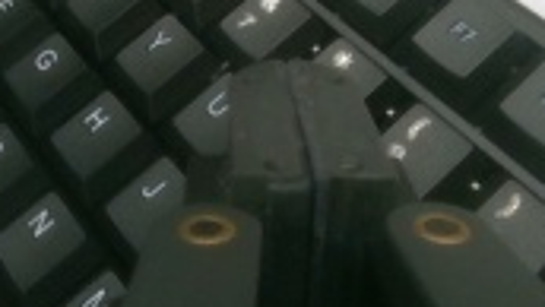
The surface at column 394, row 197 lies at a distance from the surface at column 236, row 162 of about 1.8 cm.
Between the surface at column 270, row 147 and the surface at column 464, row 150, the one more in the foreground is the surface at column 270, row 147.
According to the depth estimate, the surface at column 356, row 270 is 8.0 cm from the camera.
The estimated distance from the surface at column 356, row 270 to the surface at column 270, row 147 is 1.7 cm.
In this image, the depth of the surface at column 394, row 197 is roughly 7.8 cm.
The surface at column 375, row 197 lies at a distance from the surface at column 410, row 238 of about 0.9 cm.
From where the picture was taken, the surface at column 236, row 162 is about 7.8 cm away.
